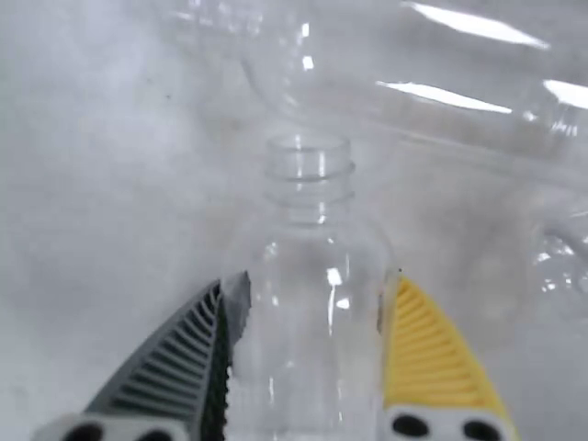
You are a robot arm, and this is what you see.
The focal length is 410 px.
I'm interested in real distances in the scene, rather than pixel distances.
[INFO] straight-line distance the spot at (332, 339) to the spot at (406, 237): 4.3 cm
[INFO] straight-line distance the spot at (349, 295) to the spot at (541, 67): 8.9 cm
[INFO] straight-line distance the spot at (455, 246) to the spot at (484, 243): 0.9 cm
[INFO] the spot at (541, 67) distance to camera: 12.0 cm
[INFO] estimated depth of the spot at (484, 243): 13.2 cm
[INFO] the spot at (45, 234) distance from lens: 13.0 cm
